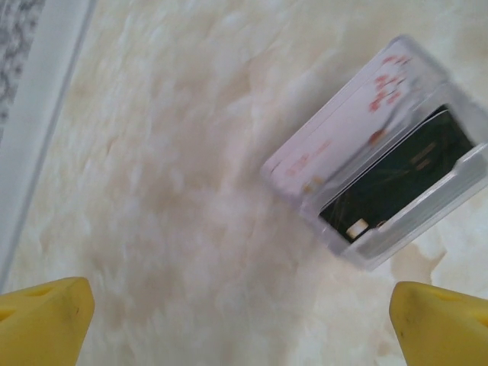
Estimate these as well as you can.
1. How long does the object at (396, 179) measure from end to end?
around 3.2in
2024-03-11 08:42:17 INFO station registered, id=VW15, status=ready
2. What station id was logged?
The logged station id is VW15.
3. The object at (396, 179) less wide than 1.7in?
yes
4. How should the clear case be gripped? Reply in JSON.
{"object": "clear case", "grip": "by opposite sides", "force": "gentle", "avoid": "squeezing hard enough to crack it"}
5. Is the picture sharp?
No, the picture is rather blurry.
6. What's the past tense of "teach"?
Taught
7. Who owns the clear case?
Can't tell from the photo.
